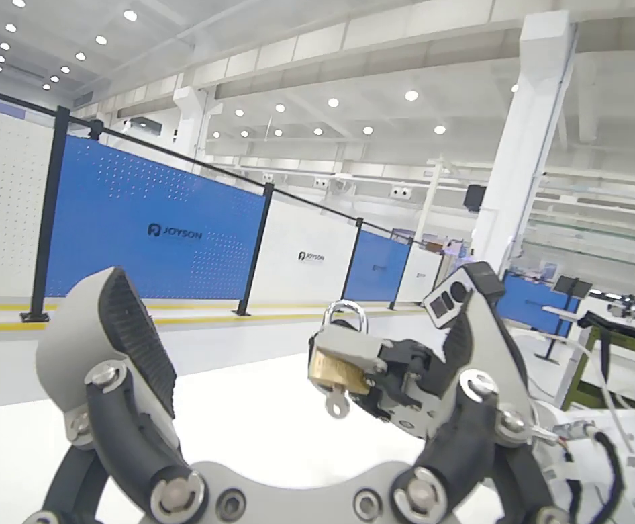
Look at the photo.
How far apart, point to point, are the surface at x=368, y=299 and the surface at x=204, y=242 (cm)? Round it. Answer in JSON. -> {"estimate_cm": 243}
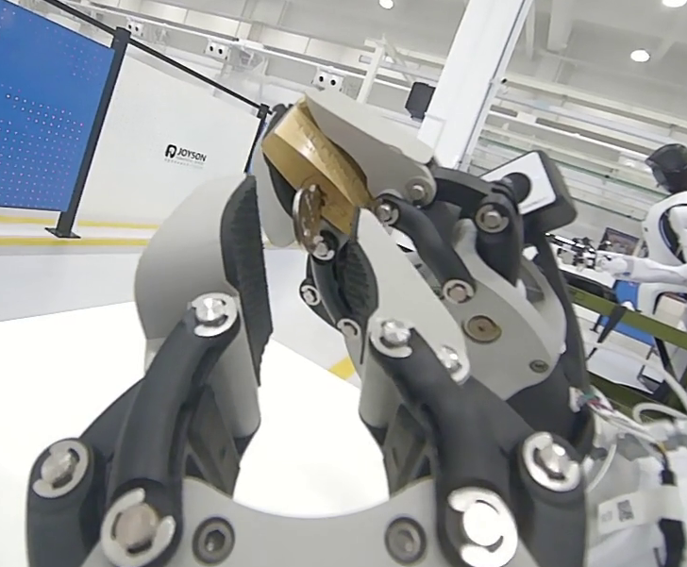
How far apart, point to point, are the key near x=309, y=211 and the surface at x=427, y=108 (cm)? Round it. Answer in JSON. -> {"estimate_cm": 425}
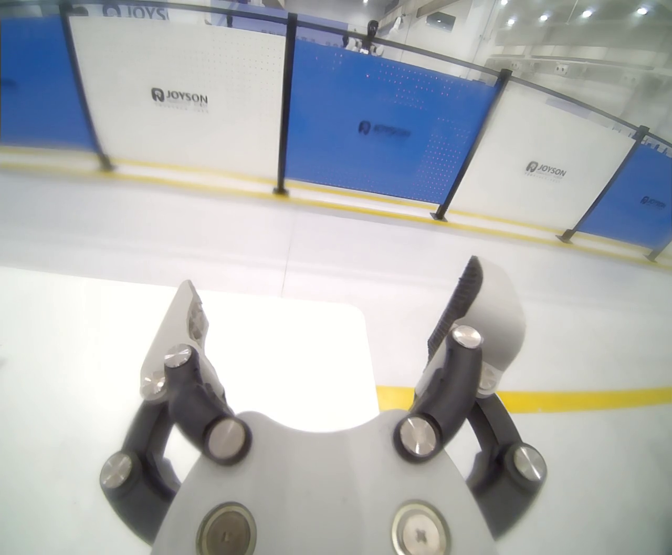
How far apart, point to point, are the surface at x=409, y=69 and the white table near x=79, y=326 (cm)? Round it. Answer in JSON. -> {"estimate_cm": 211}
